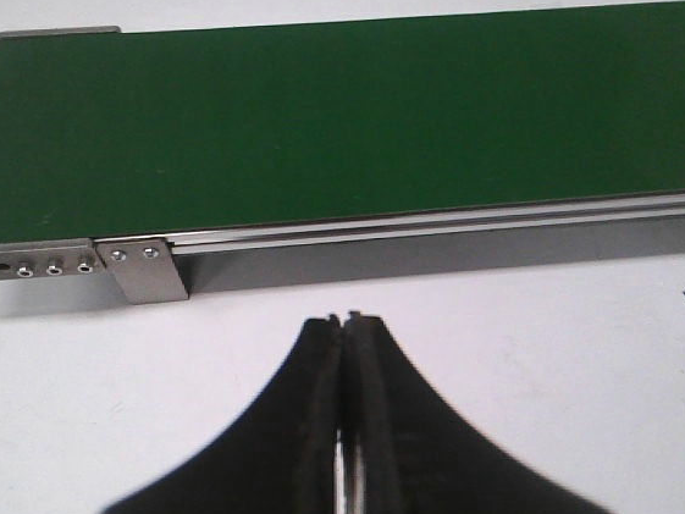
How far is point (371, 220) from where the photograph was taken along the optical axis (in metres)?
0.307

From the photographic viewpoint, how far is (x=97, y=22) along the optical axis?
471mm

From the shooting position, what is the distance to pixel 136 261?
1.024ft

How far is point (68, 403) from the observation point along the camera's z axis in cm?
32.6

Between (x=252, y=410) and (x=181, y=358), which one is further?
(x=181, y=358)

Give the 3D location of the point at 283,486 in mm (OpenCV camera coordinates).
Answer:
(-6, 24, 66)

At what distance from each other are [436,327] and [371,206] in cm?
8.9

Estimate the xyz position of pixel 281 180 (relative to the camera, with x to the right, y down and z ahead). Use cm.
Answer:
(-3.3, -4.1, 31.7)

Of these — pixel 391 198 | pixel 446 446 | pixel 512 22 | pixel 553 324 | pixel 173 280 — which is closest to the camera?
pixel 446 446

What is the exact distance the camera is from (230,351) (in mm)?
343

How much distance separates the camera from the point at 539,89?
35.3 centimetres

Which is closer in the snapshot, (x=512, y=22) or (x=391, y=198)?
(x=391, y=198)

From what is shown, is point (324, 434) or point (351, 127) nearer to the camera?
point (324, 434)

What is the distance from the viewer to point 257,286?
36.3 cm

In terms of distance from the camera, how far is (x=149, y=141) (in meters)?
0.328

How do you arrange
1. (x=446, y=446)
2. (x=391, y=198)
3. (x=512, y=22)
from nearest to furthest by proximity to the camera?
1. (x=446, y=446)
2. (x=391, y=198)
3. (x=512, y=22)

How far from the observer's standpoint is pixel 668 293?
36.7cm

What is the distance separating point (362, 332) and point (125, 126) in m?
0.269

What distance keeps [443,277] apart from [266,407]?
29.4 centimetres

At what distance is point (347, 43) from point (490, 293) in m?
0.178

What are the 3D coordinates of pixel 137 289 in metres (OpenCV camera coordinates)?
(-0.115, 0.018, 0.338)

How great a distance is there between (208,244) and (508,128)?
0.179 meters

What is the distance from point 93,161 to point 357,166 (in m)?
0.142
